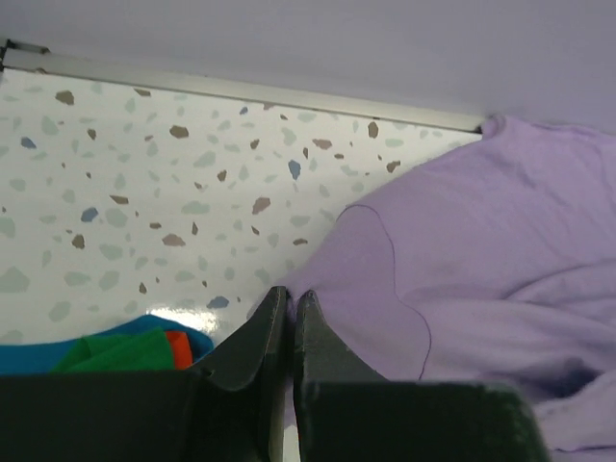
Pixel x=213, y=81 appears at a camera distance of 0.40 m.
Pixel x=132, y=408 appears at a camera distance of 0.03 m.
Pixel x=436, y=134 appears at a camera distance of 0.43 m.
Pixel x=290, y=77 appears at a camera distance of 0.42 m.
Pixel x=581, y=121 appears at a camera distance of 0.47 m.
